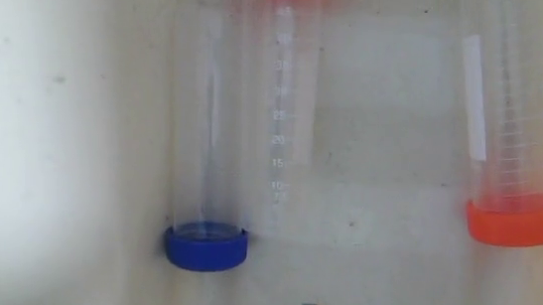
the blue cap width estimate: 35 mm
